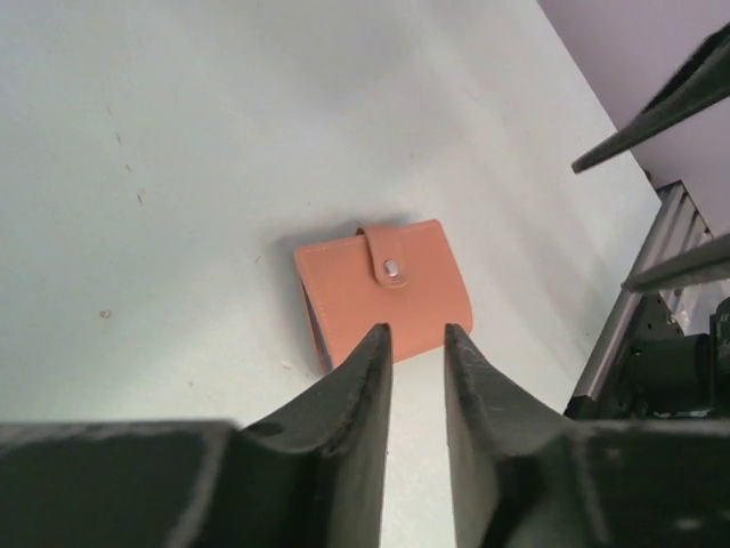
<question>teleop check: sideways distance from claw to the card holder at pixel (381,276)?</question>
<answer>Left by 2.1 cm.</answer>
<question>Along the approach direction, how far must the gripper still advance to reach the card holder at pixel (381,276)?</question>
<answer>9.3 cm.</answer>
